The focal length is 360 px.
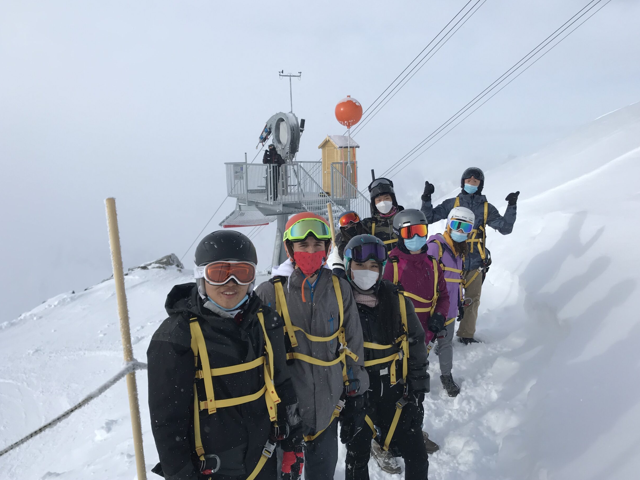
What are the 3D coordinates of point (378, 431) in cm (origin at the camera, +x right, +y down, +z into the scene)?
(48, 157, 296)

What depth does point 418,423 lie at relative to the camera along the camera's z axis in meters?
2.85

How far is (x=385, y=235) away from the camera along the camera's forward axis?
15.8 feet

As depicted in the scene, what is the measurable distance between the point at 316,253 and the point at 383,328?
81cm

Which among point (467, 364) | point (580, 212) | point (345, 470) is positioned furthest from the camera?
point (580, 212)

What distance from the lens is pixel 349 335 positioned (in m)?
2.62

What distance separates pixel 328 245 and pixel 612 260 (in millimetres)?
4669

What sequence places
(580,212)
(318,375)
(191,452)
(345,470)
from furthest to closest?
1. (580,212)
2. (345,470)
3. (318,375)
4. (191,452)

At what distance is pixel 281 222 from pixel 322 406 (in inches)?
479

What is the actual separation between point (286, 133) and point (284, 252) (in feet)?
15.1

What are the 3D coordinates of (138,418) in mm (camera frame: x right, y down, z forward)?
(-1305, 1278, 2590)

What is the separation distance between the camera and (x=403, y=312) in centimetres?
286

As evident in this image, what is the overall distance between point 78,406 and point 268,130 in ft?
42.6

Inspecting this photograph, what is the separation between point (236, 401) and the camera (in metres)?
1.92

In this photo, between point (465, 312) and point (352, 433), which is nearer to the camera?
point (352, 433)

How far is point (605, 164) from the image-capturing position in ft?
28.4

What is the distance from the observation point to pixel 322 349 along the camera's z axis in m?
2.50

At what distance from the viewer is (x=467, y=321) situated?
5.57 m

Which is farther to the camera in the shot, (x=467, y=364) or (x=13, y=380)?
(x=13, y=380)

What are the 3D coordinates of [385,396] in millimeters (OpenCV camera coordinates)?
(514, 1235, 2851)

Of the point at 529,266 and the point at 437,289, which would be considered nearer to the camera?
the point at 437,289

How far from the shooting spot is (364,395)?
2765 millimetres

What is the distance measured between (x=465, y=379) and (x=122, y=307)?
420 centimetres
